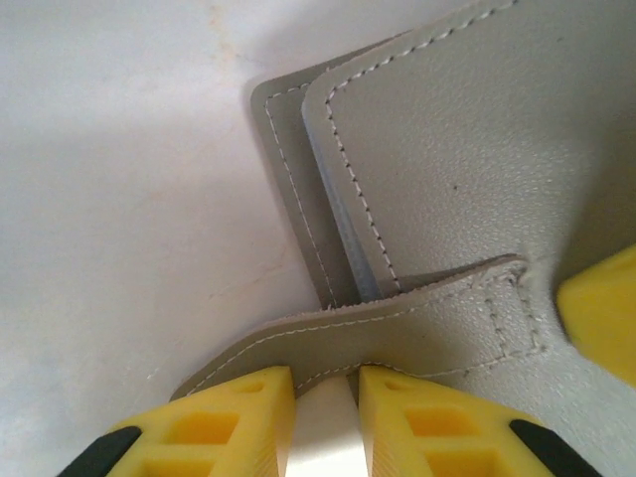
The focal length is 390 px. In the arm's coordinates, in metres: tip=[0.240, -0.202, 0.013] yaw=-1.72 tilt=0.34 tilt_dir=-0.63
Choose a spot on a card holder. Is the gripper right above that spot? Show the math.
Card holder: pixel (447, 149)
Where the gripper would land: (325, 383)
Offset right in the image ≈ 0.023 m
Offset up in the image ≈ 0.053 m
Image right, in the arm's axes = (cos(yaw), sin(yaw)) = (cos(-1.72), sin(-1.72)) = (-0.149, -0.989)
Image up, in the arm's axes = (-sin(yaw), cos(yaw)) = (0.989, -0.149)
Move = offset right × image right + offset up × image up = 0.023 × (-0.149, -0.989) + 0.053 × (0.989, -0.149) = (0.049, -0.031) m
New position = tip + move = (0.240, -0.202) + (0.049, -0.031) = (0.289, -0.233) m
Distance to move = √(0.049² + (-0.031)²) = 0.058 m
Lined up (within 0.02 m)? 0.058 ≥ 0.02, so no
